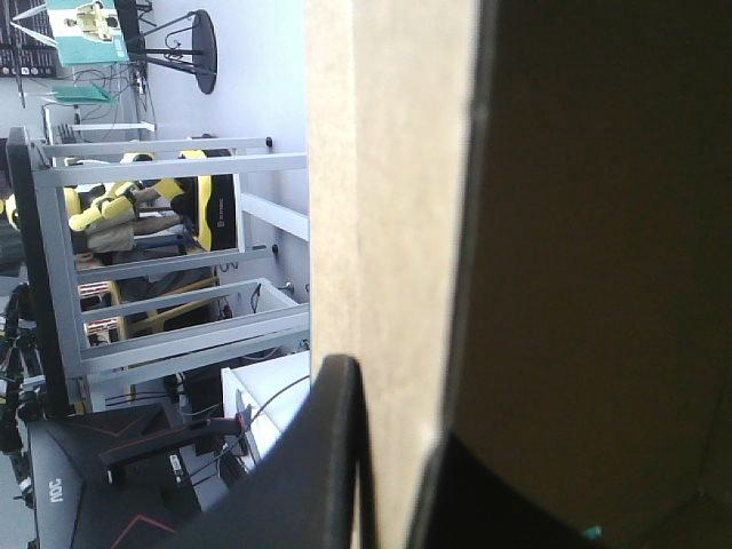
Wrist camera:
I want to know how far the point at (270, 304) is from the camera.
A) 6.5 feet B) 10.2 feet C) 25.4 feet D) 16.1 feet
Answer: B)
I want to know how far the point at (238, 162) is from the camera.
A) 14.2 feet B) 29.7 feet C) 6.8 feet D) 62.2 feet
Answer: C)
I want to know how far the point at (47, 510) is from the camera.
A) 20.9 feet B) 4.9 feet C) 10.2 feet
Answer: B)
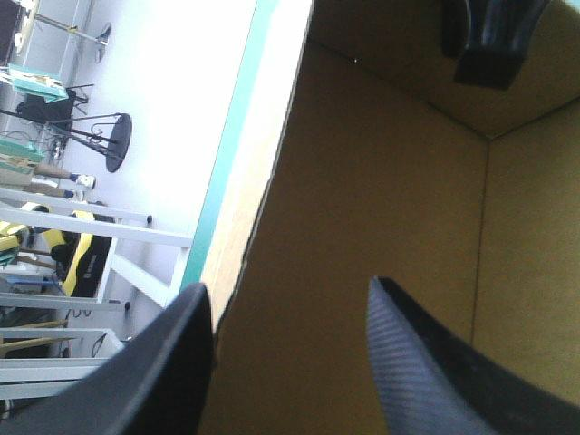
I want to know how far the point at (87, 263) is from the camera.
A) 7.2 feet B) 11.4 feet
Answer: B)
I want to know how far the point at (180, 391) is from the camera.
A) 0.1 feet B) 0.3 feet C) 0.2 feet
Answer: B)
I want to know how far the point at (525, 386) is from the camera.
A) 0.4 feet B) 0.2 feet
Answer: B)
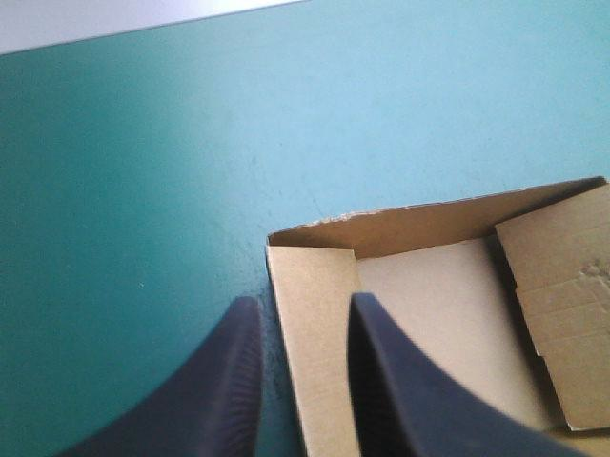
I want to know how far the point at (103, 262) is from the camera.
A) 1.4 feet B) 3.0 feet C) 6.6 feet
Answer: A)
I want to know how far the point at (69, 34) is from the camera.
A) 7.0 feet B) 3.4 feet C) 0.8 feet D) 1.7 feet
Answer: D)
I want to know how far the point at (216, 158) is from the camera.
A) 0.8 feet B) 2.9 feet C) 1.5 feet
Answer: C)
